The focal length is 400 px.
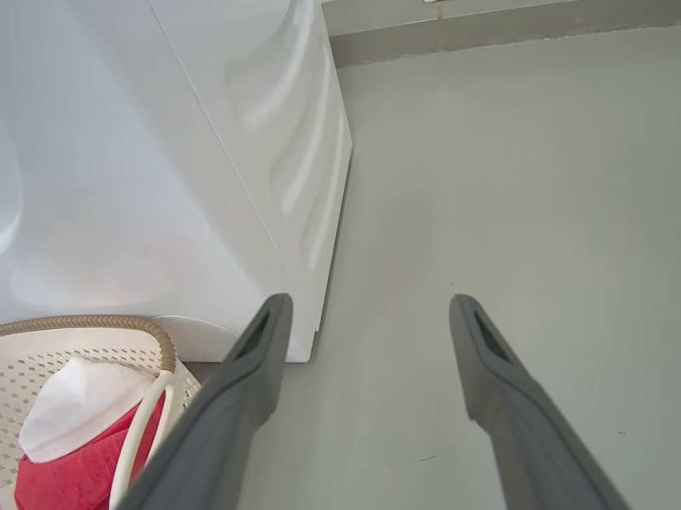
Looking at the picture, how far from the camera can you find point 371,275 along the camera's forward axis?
571 millimetres

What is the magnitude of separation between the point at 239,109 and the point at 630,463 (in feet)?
1.531

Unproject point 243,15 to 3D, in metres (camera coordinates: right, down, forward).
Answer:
(-0.082, -0.204, 0.350)

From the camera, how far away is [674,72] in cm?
73.7

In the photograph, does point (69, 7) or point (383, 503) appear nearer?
point (69, 7)

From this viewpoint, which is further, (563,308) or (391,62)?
(391,62)

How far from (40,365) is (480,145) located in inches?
28.89

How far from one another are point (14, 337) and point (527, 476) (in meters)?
0.553

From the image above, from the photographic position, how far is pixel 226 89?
317mm

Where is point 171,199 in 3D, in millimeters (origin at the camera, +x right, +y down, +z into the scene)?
(-114, -37, 276)

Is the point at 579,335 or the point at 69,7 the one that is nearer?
the point at 69,7

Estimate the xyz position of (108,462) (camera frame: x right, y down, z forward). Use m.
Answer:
(-0.218, 0.196, 0.370)

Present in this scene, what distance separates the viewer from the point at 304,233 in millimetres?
482

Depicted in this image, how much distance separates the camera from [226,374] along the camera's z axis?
0.080 meters

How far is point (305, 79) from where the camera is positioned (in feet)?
1.692

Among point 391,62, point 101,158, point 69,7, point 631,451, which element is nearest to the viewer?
point 69,7

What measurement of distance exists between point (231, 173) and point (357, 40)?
2.736ft

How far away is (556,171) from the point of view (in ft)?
2.054

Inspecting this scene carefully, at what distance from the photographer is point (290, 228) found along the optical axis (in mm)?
436

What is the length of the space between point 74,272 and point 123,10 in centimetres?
24.3

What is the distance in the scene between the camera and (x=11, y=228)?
33.2 centimetres

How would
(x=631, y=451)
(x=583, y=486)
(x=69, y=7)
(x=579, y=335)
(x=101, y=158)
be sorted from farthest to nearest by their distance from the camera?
(x=579, y=335) > (x=631, y=451) > (x=101, y=158) > (x=69, y=7) > (x=583, y=486)

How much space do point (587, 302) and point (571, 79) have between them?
56.0 centimetres
